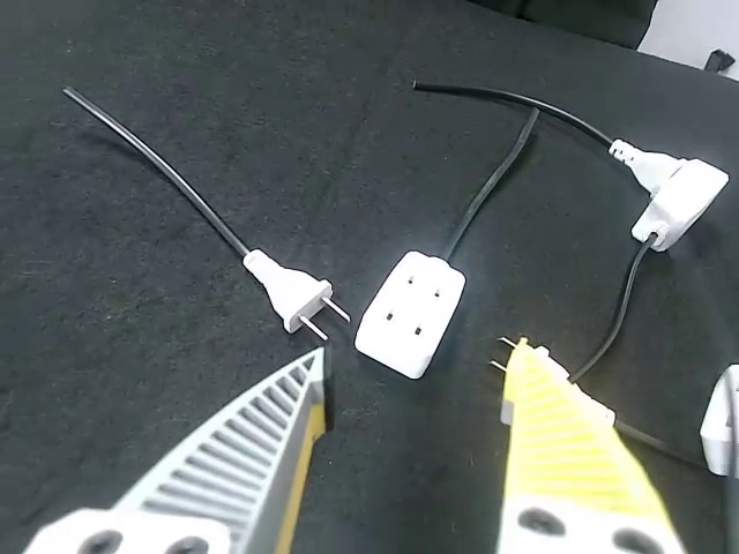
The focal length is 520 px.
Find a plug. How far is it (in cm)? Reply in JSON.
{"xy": [296, 293], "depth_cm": 21.0}
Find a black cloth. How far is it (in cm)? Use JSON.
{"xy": [281, 104], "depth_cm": 28.9}
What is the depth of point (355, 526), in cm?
17.6
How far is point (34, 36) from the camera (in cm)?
29.2
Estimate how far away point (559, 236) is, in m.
0.263
